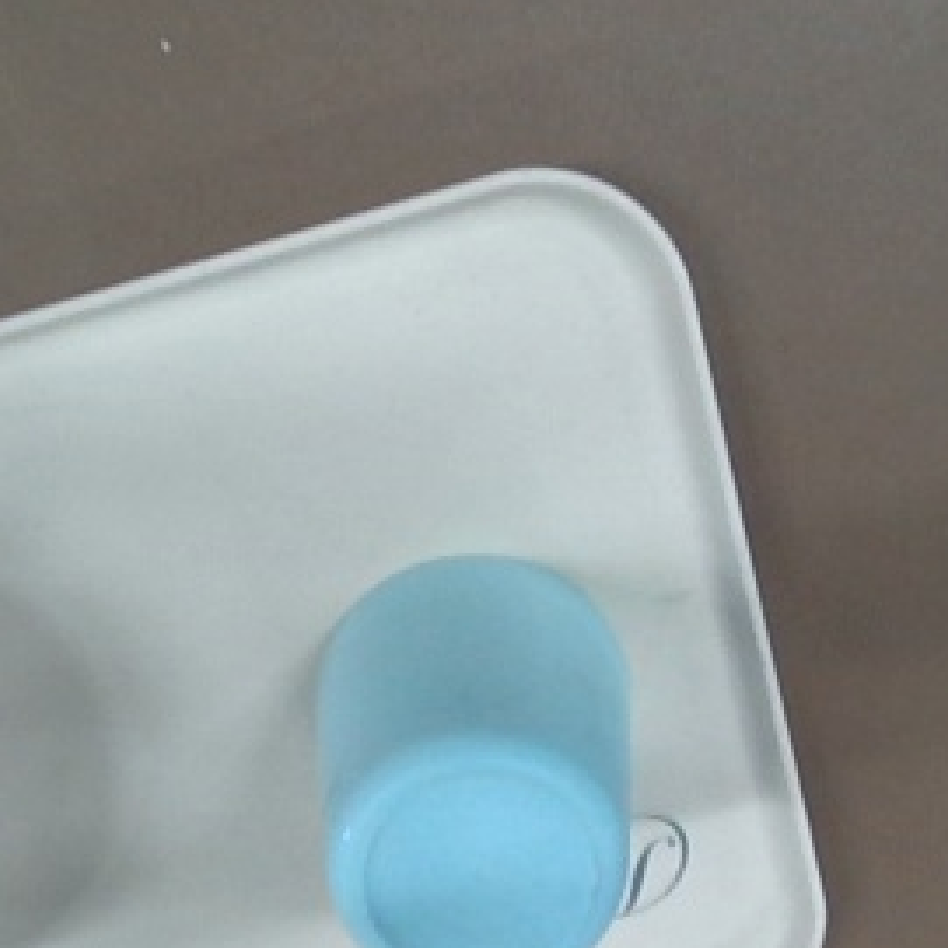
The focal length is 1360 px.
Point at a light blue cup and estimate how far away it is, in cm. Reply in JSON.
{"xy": [470, 673], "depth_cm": 26.9}
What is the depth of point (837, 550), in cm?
31.9
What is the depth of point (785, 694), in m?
0.332
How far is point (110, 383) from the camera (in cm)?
29.8
